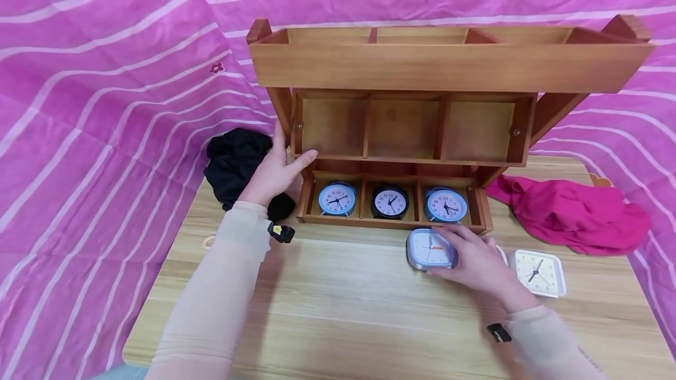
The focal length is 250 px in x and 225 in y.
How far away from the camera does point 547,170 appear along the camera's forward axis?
0.638 meters

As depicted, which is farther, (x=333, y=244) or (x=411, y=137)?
(x=333, y=244)

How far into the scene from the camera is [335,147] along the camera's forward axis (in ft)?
1.556

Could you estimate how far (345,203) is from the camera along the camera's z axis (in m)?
0.580

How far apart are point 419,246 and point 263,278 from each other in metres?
0.343

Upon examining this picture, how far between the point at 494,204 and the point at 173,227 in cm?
77.7

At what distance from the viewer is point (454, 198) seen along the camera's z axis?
57.0 cm

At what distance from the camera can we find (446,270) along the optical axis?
445 mm

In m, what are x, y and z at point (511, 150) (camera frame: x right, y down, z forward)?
(0.299, -0.078, 0.432)

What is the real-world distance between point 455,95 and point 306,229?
16.75 inches

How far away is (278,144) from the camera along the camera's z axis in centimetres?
43.1

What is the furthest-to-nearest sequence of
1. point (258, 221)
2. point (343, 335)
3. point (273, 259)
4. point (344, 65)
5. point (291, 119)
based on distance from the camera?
point (273, 259), point (343, 335), point (291, 119), point (258, 221), point (344, 65)

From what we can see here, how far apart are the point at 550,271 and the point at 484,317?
0.544 ft

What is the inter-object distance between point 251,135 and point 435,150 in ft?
1.519

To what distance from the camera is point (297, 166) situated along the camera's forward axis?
0.420m

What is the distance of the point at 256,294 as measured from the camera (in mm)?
516

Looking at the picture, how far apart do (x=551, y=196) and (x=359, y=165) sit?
1.338 ft

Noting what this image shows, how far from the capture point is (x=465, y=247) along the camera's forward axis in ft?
1.425

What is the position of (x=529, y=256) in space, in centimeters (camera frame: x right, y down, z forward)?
(38.2, 14.9, 49.9)

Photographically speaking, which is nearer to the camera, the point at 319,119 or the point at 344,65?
the point at 344,65

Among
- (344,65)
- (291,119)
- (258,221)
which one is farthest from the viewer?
(291,119)

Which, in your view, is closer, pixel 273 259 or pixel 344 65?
pixel 344 65

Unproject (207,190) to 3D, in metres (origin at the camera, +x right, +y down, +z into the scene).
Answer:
(-0.348, 0.001, 0.638)
